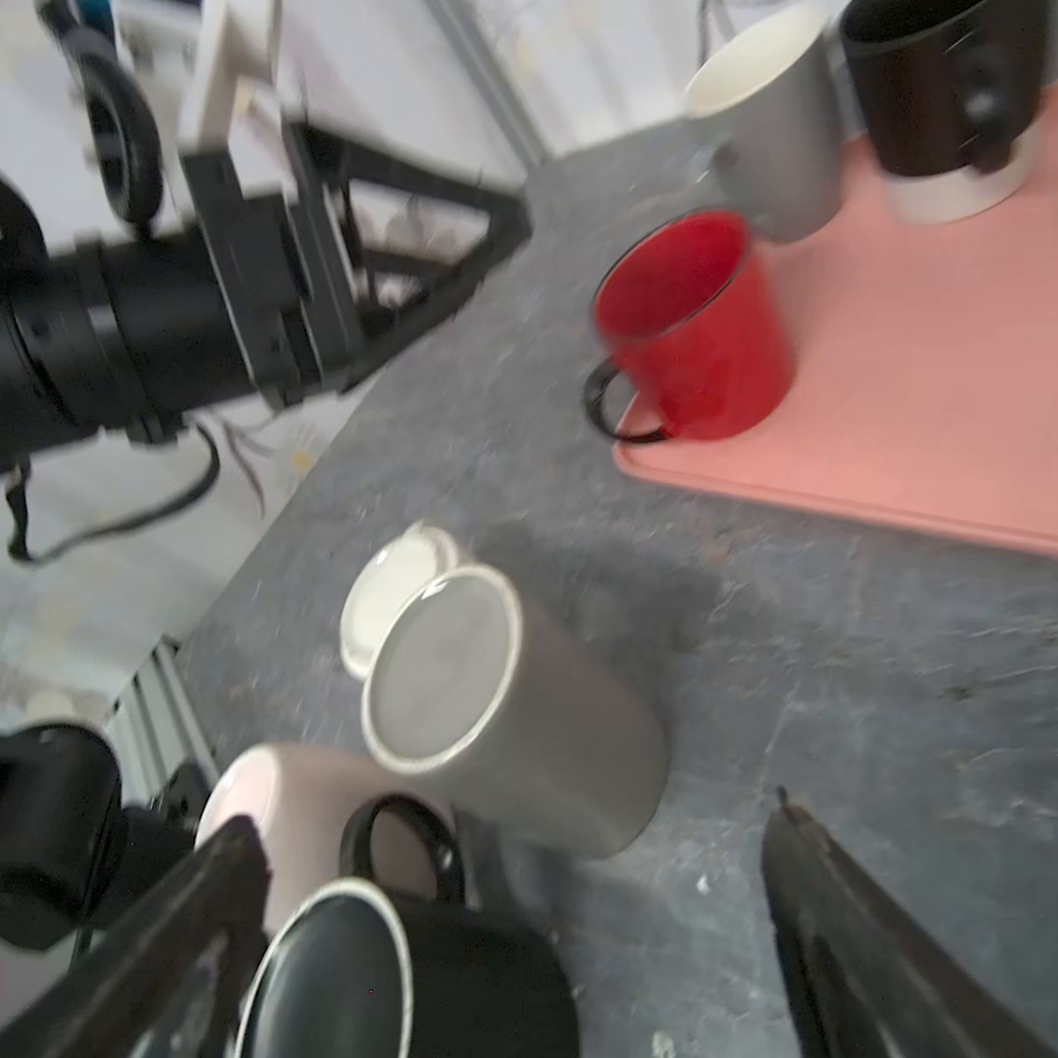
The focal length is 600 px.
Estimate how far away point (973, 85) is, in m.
0.253
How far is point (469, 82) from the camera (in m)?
0.740
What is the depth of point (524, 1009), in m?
0.212
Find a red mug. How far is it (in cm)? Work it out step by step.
Location: (690, 258)
Edge pixels: (645, 238), (705, 439)
Apparent size = √((705 - 645)² + (439 - 238)²) = 210 px
Real size ≈ 11.3 cm
Distance from the camera = focal length · real size / apparent size = 600 · 11.3 / 210 = 32.3 cm
